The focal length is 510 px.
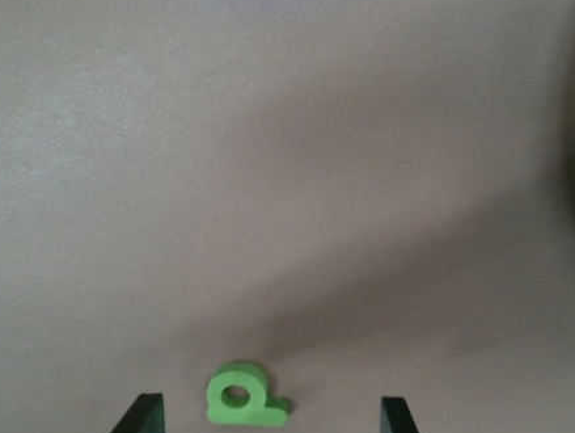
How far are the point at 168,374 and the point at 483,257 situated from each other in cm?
13.5

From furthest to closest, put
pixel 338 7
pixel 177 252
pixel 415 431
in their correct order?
pixel 177 252 > pixel 338 7 > pixel 415 431

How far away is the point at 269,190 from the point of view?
190 mm

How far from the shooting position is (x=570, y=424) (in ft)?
0.677

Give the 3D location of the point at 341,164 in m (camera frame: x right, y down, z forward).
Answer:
(0.020, -0.019, 0.187)

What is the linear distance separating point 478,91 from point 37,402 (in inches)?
8.46

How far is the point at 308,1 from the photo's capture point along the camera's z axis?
0.578ft

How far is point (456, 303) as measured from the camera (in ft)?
0.646

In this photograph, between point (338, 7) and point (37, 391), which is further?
point (37, 391)

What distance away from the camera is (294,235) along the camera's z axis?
19.4cm

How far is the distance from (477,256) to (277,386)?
0.315ft

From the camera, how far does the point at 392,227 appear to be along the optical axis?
191 millimetres

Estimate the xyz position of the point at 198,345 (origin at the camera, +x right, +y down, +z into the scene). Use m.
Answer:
(-0.036, 0.052, 0.205)

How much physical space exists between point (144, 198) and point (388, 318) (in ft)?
0.344

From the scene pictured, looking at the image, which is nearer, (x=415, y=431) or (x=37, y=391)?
(x=415, y=431)

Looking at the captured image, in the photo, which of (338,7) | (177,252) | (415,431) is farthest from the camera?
(177,252)

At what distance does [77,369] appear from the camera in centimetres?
20.9

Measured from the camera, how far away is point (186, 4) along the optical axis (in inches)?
7.00

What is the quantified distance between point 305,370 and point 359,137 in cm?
9.6

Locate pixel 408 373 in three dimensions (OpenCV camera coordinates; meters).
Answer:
(0.050, 0.064, 0.204)

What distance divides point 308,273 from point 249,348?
0.040 m

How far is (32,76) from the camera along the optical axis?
7.28 inches

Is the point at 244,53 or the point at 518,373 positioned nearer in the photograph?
the point at 244,53
